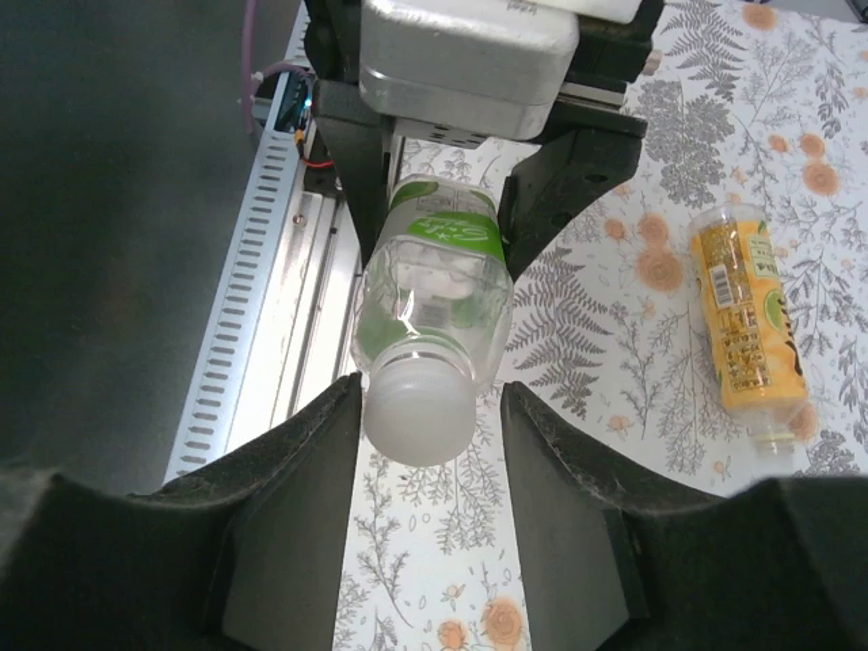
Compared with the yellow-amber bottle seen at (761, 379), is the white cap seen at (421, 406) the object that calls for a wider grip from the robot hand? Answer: no
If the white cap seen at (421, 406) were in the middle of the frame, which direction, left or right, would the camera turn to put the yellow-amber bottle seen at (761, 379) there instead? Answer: right
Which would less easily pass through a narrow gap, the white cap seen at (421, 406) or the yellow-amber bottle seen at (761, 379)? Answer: the yellow-amber bottle
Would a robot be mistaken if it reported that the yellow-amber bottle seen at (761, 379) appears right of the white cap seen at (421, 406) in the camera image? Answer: no
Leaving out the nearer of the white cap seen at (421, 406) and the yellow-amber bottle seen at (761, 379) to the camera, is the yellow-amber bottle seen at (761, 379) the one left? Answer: yes
